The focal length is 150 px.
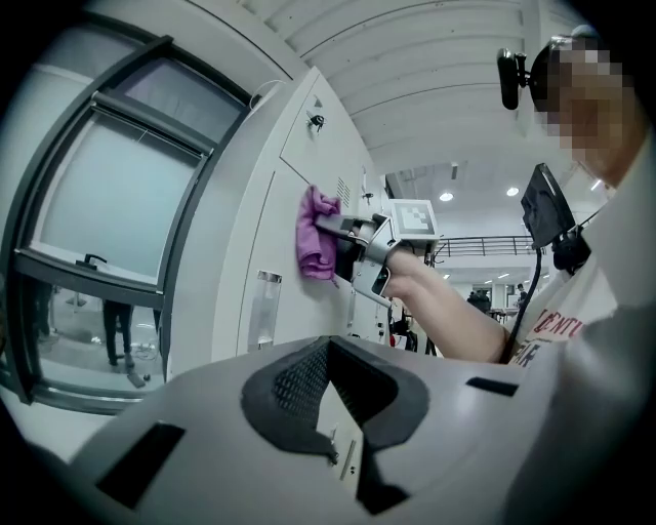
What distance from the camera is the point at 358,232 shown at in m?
0.225

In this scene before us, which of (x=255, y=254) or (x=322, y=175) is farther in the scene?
(x=322, y=175)

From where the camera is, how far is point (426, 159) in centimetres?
133.5

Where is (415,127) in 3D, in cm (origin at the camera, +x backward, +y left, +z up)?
(-120.1, -91.5, 142.3)

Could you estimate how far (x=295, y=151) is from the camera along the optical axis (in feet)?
0.804

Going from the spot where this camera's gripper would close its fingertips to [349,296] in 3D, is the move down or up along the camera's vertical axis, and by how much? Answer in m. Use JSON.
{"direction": "down", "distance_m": 0.044}

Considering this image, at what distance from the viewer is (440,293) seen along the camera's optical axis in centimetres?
18.9

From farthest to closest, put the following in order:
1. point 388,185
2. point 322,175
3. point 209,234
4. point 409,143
point 388,185, point 409,143, point 322,175, point 209,234

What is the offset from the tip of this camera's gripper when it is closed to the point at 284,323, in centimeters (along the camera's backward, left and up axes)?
(-11.5, 7.7, -4.2)

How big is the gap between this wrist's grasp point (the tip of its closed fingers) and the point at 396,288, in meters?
0.130

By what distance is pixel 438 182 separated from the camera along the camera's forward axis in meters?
4.566

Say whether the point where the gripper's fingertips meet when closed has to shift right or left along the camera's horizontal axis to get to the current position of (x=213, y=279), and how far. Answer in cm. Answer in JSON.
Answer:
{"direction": "left", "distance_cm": 14.5}

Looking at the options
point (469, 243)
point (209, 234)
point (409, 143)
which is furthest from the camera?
point (469, 243)

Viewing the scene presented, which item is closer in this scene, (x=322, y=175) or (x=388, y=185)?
(x=322, y=175)

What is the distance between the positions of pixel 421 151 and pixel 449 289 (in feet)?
6.220

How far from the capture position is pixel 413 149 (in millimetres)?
1375

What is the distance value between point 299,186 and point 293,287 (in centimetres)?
17.8

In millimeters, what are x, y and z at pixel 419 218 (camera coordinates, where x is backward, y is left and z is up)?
(-192, -125, 59)

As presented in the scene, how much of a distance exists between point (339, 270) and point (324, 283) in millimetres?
65

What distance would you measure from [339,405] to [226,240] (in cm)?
54.2

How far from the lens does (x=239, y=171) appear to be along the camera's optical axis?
21.5 cm

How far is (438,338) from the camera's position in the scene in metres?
0.196

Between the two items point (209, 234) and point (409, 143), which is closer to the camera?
point (209, 234)

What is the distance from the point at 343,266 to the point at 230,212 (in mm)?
193

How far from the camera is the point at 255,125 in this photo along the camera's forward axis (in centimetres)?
29.0

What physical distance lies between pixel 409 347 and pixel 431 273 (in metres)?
2.605

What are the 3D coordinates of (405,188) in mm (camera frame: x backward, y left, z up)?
(-5047, -2807, 2719)
